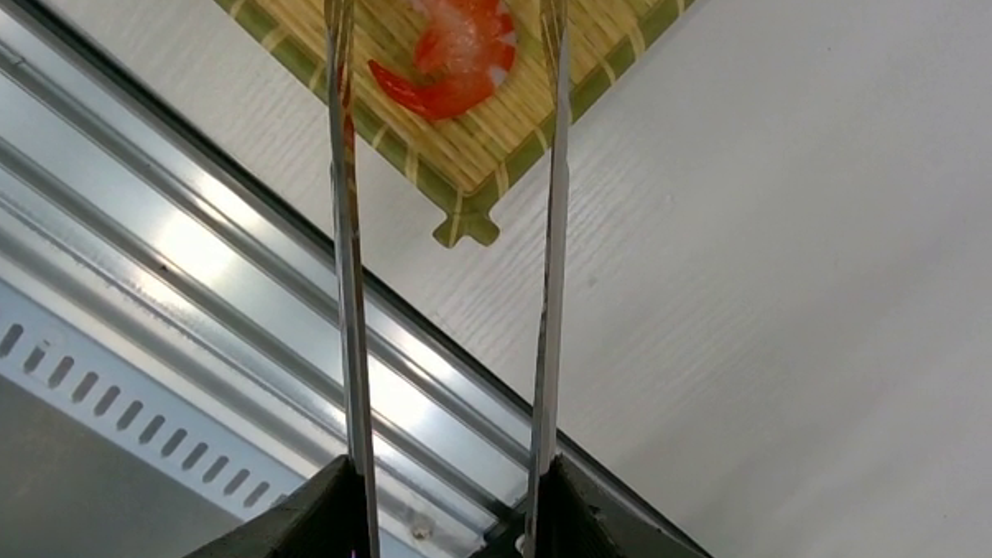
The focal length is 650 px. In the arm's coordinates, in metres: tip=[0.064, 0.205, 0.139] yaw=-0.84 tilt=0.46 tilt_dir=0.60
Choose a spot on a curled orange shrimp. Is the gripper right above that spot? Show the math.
Curled orange shrimp: pixel (468, 40)
Spot straight below the gripper: (433, 294)
Error right in the picture ~ 0.012 m
Error up in the picture ~ 0.094 m
Picture right, in the arm's axes = (cos(yaw), sin(yaw)) = (cos(-0.84), sin(-0.84)) = (0.667, -0.745)
Picture up, in the arm's axes = (-sin(yaw), cos(yaw)) = (0.745, 0.667)
Move = error right * picture right + error up * picture up = 0.012 * (0.667, -0.745) + 0.094 * (0.745, 0.667) = (0.078, 0.054) m
New position = tip + move = (0.064, 0.205) + (0.078, 0.054) = (0.142, 0.259) m
Distance to move = sqrt(0.078**2 + 0.054**2) = 0.095 m
Lined up (within 0.02 m)? 0.095 >= 0.02, so no
